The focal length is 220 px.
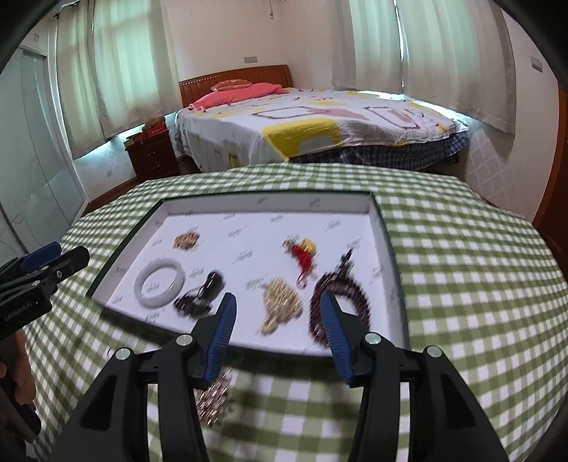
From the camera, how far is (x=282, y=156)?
473 mm

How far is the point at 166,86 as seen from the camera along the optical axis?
1572mm

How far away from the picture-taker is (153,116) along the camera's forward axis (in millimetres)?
1704

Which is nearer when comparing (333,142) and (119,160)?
(333,142)

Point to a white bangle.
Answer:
(160, 281)

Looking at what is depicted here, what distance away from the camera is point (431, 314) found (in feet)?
0.53

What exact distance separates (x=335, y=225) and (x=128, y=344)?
0.925ft

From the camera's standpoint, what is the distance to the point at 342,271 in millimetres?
201

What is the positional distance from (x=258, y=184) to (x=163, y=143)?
1.91m

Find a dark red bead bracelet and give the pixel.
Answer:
[350,288]

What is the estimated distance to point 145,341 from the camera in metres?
0.18

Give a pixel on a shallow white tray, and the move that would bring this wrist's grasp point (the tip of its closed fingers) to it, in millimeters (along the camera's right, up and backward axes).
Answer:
(270, 206), offset (-10, 89, -174)

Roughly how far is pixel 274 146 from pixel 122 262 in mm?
389

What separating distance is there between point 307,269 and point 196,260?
13.4 centimetres

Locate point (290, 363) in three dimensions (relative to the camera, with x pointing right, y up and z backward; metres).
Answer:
(0.011, -0.094, -0.154)

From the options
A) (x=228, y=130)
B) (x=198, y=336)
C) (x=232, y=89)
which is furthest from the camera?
(x=232, y=89)

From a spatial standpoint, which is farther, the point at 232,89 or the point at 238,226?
the point at 232,89

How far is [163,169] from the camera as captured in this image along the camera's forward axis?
185.6cm

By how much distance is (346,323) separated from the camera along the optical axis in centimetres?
8.2

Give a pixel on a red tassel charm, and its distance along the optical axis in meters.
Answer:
[302,254], 0.226 meters

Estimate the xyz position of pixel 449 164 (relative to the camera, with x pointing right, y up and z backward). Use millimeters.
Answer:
(1232, 574, -1110)
